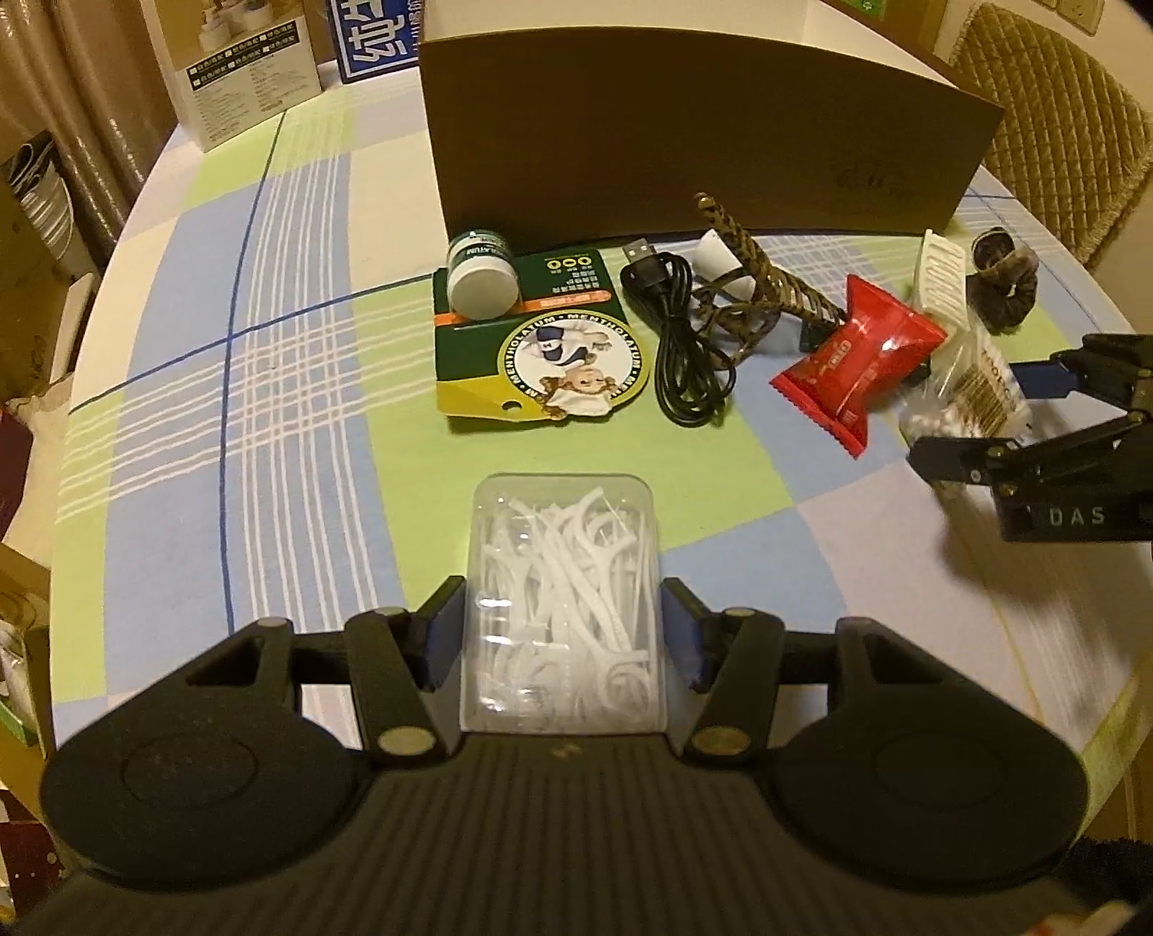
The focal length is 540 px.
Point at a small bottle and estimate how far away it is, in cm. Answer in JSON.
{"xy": [482, 277], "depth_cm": 22.3}
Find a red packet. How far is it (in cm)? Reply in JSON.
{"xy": [883, 339], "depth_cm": 18.7}
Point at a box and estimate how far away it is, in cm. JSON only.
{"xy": [238, 63], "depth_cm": 30.9}
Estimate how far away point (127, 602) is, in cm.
16.7
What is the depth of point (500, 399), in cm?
21.2
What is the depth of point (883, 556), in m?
0.180
